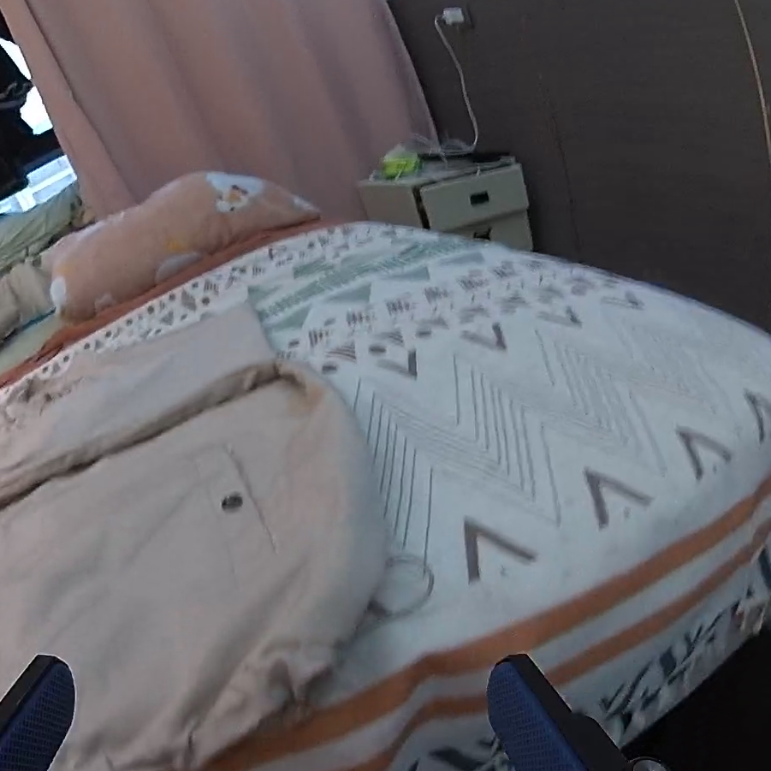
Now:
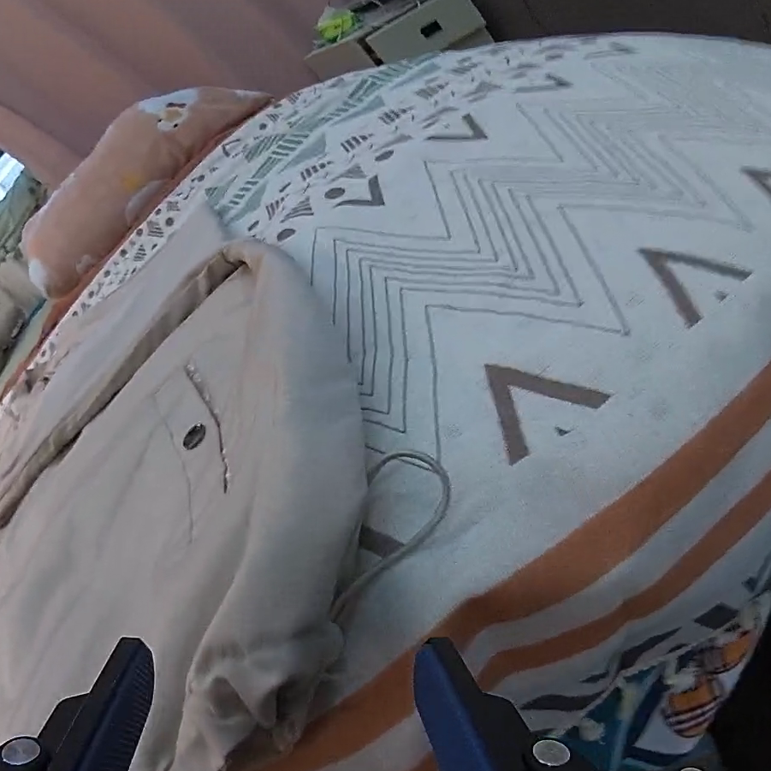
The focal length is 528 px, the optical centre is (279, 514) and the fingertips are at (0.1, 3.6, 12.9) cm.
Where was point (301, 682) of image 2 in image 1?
[325, 677]
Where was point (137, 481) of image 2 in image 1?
[173, 521]
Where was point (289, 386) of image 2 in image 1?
[349, 498]
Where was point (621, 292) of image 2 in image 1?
[563, 495]
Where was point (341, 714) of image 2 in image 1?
[326, 712]
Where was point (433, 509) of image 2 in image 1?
[416, 596]
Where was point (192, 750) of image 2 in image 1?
[230, 711]
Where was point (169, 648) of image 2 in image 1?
[219, 644]
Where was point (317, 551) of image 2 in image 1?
[352, 603]
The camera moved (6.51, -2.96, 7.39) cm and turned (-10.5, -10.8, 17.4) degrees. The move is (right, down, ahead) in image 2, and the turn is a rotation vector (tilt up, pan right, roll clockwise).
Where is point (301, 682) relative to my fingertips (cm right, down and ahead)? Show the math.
In image 1: (325, 677)
Lens distortion: small
Corrected for the turn = (325, 677) rotated by (10.5, 10.8, -17.4) degrees = (457, 545)
Disparity in x = 457 - 301 = 156 px
Pixels from centre = 457 - 279 = 178 px
Depth = (focal length × move right - pixels from centre × move ahead) / disparity = (528 × 6.51 - 178 × 7.39) / 156 = (3437.28 - 1315.42) / 156 = 2121.86 / 156 = 13.6 cm
Right of the camera ≈ 0.6 cm
Down from the camera ≈ 4.5 cm
From the fingertips = (right, down, depth) - fingertips = (0.6, 4.5, 13.6) - (0.1, 3.6, 12.9) = (0.5, 0.9, 0.7) cm
If I closed now, would that point be between the fingertips? yes
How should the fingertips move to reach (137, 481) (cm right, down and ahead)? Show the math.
In image 1: (173, 521)
Lens distortion: small
Corrected for the turn = (173, 521) rotated by (10.5, 10.8, -17.4) degrees = (264, 442)
Disparity in x = 264 - 137 = 127 px
Pixels from centre = 264 - 279 = -15 px
Depth = (focal length × move right - pixels from centre × move ahead) / disparity = (528 × 6.51 - (-15) × 7.39) / 127 = (3437.28 - (-110.85)) / 127 = 3548.13 / 127 = 27.9 cm
Right of the camera ≈ -7.7 cm
Down from the camera ≈ -1.8 cm
From the fingertips = (right, down, depth) - fingertips = (-7.7, -1.8, 27.9) - (0.1, 3.6, 12.9) = (-7.8, -5.4, 15.0) cm
If I closed now, would that point be between the fingertips? no
